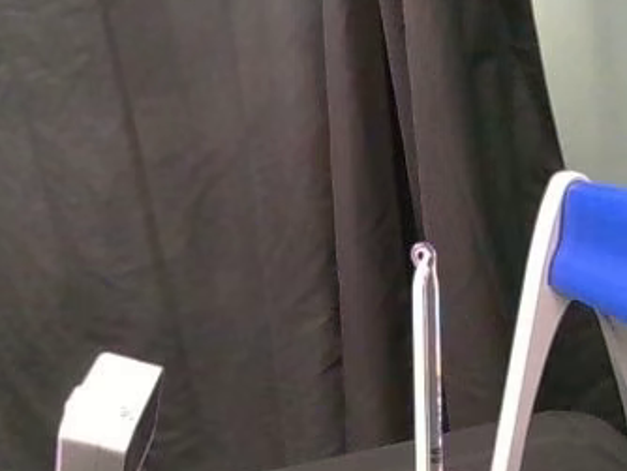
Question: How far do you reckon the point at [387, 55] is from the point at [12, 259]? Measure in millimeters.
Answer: 762 millimeters

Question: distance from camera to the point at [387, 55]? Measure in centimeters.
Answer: 93.9 centimeters

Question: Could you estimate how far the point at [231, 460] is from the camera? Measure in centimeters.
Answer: 127.0 centimeters

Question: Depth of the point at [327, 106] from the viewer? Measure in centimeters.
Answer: 105.7 centimeters

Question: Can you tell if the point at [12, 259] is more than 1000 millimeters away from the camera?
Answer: Yes

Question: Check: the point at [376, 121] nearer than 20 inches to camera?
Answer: No

